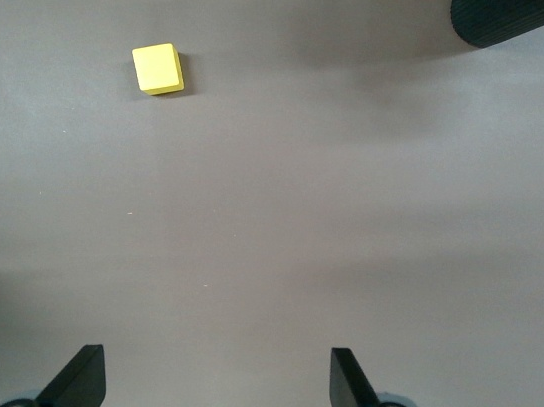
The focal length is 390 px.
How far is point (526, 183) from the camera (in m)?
0.538
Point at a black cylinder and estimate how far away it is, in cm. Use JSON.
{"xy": [494, 8], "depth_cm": 40.3}
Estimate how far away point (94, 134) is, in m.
0.530
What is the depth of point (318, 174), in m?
0.538
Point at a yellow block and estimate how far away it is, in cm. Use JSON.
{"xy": [157, 63], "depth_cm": 46.1}
